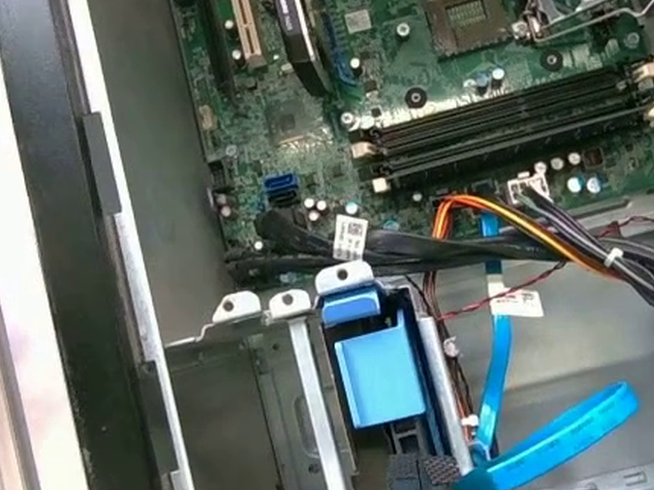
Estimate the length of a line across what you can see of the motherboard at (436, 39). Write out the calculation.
Actual span ≈ 24.7 cm
Endpoints: (189, 78), (647, 7)
Span in the image = √((647 - 189)² + (78 - 7)²) = 463 px
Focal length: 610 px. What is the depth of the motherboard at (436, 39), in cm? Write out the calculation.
Distance from the camera = focal length · actual span / span in the image = 610 · 24.7 / 463 = 32.5 cm
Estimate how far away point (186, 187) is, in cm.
28.6
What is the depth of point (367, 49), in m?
0.331
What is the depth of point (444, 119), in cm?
31.4
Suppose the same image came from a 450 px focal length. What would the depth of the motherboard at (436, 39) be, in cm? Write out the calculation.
Distance from the camera = focal length · actual span / span in the image = 450 · 24.7 / 463 = 24.0 cm
